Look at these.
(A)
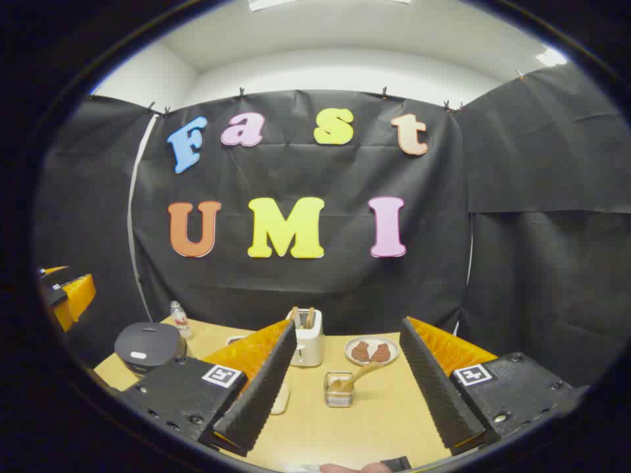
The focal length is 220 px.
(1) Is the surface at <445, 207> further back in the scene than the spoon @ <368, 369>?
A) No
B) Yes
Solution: B)
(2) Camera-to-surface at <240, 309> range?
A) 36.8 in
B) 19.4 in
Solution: A)
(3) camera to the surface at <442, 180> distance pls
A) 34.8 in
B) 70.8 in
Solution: A)
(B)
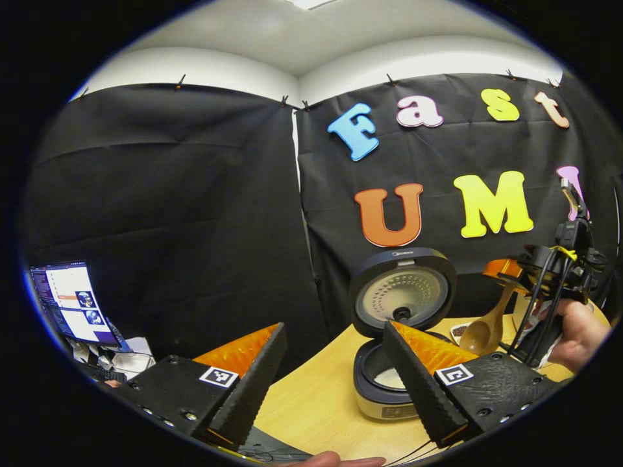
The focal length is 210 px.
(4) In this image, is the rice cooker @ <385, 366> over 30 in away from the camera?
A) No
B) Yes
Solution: A)
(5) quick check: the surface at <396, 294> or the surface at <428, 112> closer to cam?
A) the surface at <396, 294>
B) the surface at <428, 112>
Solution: A)
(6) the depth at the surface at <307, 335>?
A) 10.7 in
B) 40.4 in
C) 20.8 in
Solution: B)
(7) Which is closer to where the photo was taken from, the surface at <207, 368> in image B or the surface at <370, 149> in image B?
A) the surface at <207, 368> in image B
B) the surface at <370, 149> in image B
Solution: A)
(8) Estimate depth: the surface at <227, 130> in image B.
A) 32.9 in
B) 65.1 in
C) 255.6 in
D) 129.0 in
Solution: A)
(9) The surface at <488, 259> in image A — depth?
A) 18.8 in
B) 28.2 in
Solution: B)
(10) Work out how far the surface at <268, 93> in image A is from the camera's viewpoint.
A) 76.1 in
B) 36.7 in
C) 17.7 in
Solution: B)
